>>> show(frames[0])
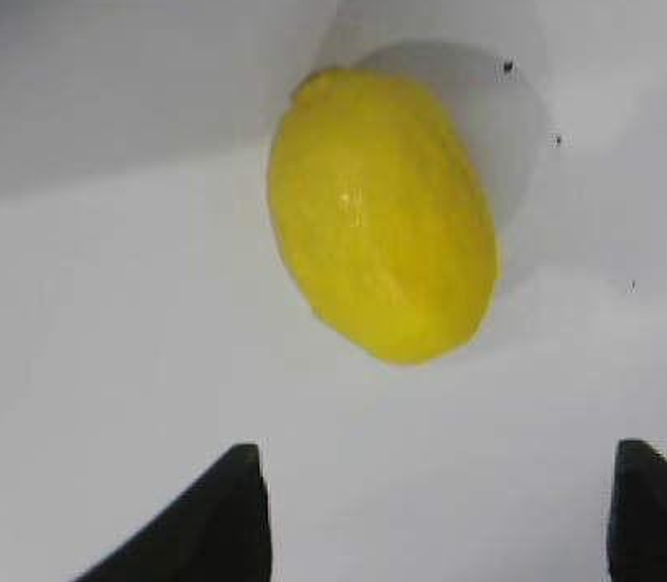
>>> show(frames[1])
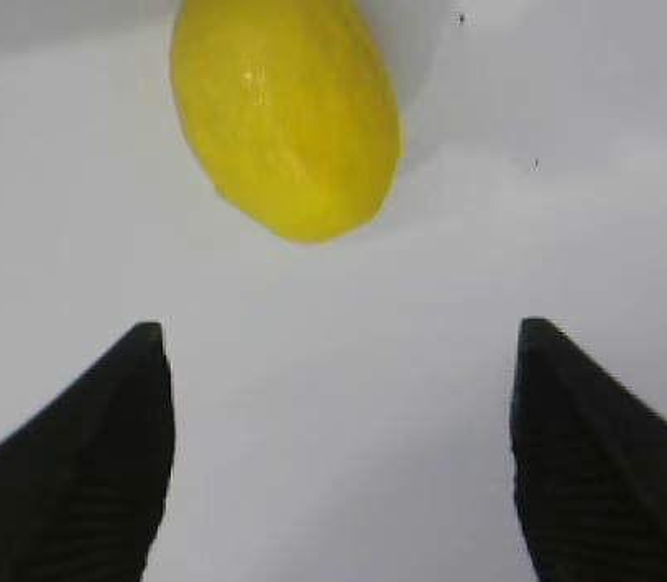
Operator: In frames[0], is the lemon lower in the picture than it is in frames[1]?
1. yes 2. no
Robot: 1
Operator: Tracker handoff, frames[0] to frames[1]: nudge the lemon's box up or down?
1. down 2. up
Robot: 2
